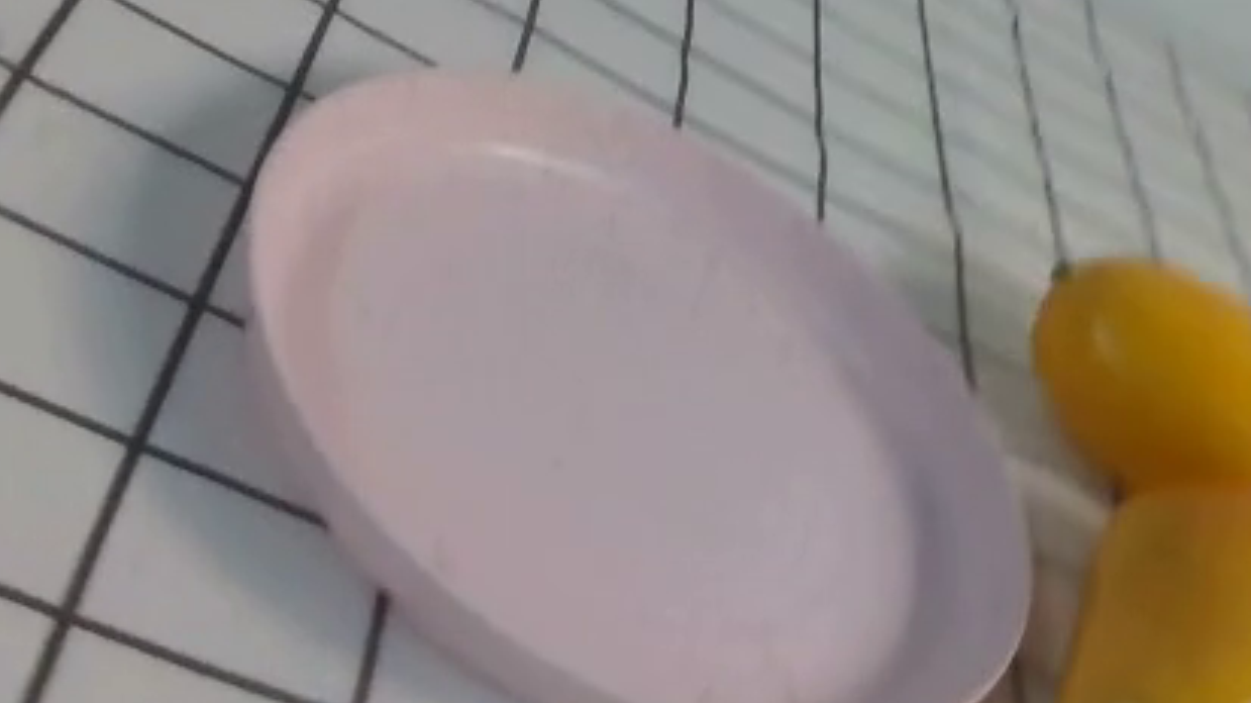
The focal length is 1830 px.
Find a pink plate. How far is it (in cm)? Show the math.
Position in the image: (649, 453)
Opposite edges: (267, 164), (977, 697)
Span in the image = √((977 - 267)² + (697 - 164)²) = 888 px
Actual span ≈ 17.9 cm
Depth = focal length × actual span / span in the image = 1830 × 17.9 / 888 = 36.9 cm
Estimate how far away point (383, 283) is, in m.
0.383
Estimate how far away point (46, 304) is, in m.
0.331
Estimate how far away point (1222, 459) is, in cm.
47.0
